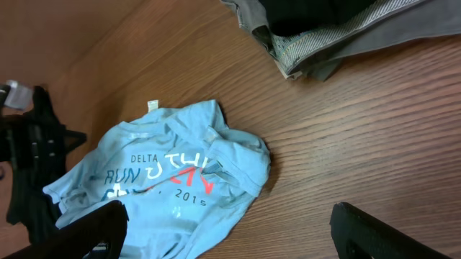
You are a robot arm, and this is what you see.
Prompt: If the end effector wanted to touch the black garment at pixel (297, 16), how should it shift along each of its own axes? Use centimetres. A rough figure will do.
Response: 6cm right; 8cm up; 15cm forward

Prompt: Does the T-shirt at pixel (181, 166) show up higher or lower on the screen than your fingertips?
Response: Higher

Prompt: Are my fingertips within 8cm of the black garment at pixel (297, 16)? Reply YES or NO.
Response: NO

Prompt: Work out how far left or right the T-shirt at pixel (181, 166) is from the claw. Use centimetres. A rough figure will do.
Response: 8cm left

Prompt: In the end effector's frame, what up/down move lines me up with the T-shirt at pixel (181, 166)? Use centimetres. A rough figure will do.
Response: 15cm down

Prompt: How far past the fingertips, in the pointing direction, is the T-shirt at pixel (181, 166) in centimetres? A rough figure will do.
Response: Approximately 26cm

